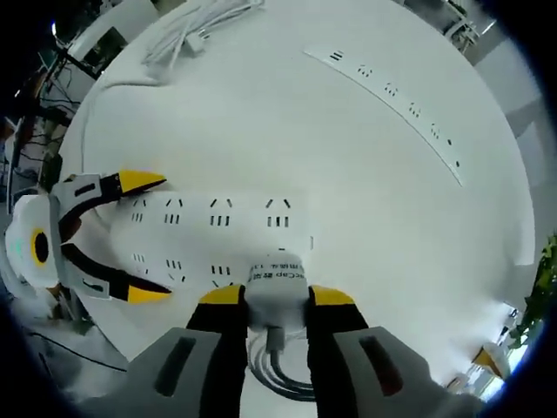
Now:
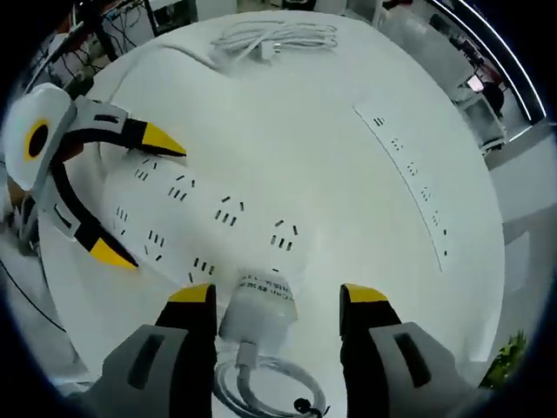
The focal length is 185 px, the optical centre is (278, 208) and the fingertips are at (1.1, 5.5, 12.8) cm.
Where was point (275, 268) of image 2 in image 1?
[280, 247]
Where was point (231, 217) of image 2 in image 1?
[224, 217]
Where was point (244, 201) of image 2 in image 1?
[230, 197]
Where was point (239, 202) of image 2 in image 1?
[226, 200]
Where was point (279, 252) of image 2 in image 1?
[279, 231]
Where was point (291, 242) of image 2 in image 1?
[287, 216]
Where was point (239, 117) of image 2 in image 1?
[198, 118]
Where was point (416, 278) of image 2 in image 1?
[434, 201]
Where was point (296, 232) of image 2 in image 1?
[288, 205]
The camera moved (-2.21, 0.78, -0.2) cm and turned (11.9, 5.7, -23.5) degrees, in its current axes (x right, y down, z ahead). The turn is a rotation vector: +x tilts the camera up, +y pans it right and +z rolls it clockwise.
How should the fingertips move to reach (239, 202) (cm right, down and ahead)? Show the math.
Same point in image 1: (226, 200)
Lens distortion: small
With the camera's turn undone = (226, 200) rotated by (-11.9, -5.7, 23.5) degrees = (206, 213)
Disparity in x = 206 - 239 = -33 px
Pixels from centre = 206 - 278 = -72 px
Depth = (focal length * move right - pixels from centre * move ahead) / disparity = (185 * (-2.21) - (-72) * (-0.2)) / (-33) = (-408.85 - 14.4) / (-33) = -423.25 / (-33) = 12.8 cm
Right of the camera = (x - centre x) * depth / focal length = (239 - 278) * 12.8 / 185 = -2.7 cm
Down from the camera = (y - centre y) * depth / focal length = (202 - 208) * 12.8 / 185 = -0.4 cm
From the fingertips = (right, down, depth) - fingertips = (-2.7, -0.4, 12.8) - (1.1, 5.5, 12.8) = (-3.8, -5.9, 0.0) cm
Between the fingers? no
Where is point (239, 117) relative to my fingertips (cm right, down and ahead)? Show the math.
Same point in image 1: (198, 118)
Lens distortion: too large to triangulate
Estimated depth ~ 18.4 cm
Right of the camera ~ -4.3 cm
Down from the camera ~ -10.1 cm
From the fingertips = (right, down, depth) - fingertips = (-4.3, -10.1, 18.4) - (1.1, 5.5, 12.8) = (-5.4, -15.6, 5.6) cm
Between the fingers? no
